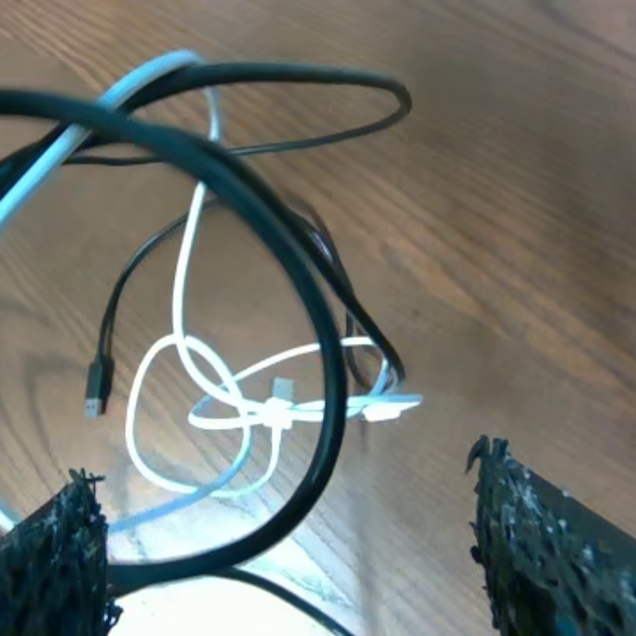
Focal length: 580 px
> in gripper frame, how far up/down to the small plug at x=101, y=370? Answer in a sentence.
The up/down move of the end effector in its own frame that lines it up with the small plug at x=101, y=370 is 0.140 m down.
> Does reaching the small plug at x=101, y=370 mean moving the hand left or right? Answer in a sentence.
The lateral correction needed for the small plug at x=101, y=370 is to the left.
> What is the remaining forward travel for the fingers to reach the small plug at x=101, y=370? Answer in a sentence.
The remaining forward travel before the fingers are even with the small plug at x=101, y=370 is 0.293 m.
